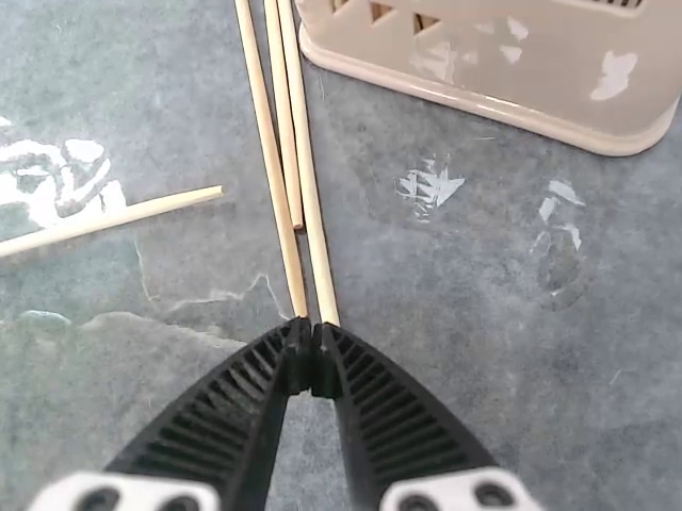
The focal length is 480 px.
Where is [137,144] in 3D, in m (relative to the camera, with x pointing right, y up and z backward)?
(-0.090, 0.047, -0.205)

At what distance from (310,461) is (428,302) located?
0.211ft

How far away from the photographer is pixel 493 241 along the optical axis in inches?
6.63

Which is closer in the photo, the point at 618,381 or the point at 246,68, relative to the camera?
the point at 618,381

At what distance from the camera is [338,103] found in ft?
0.645

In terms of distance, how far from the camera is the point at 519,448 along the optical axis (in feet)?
0.478

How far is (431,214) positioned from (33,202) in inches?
6.51

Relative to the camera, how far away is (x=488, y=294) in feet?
0.533

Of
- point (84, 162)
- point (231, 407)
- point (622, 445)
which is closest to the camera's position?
point (231, 407)

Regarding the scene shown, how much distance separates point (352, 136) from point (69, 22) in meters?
0.161

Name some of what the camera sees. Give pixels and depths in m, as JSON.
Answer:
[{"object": "single chopstick", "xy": [107, 218], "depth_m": 0.195}]

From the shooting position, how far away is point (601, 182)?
169 mm

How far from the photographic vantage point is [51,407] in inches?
6.75

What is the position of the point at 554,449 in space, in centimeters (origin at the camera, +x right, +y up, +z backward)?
(6.1, -5.8, -14.4)

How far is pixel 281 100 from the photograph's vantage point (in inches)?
7.74

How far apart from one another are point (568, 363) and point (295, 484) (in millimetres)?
94

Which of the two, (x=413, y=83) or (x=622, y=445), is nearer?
(x=622, y=445)

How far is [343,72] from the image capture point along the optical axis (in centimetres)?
19.7
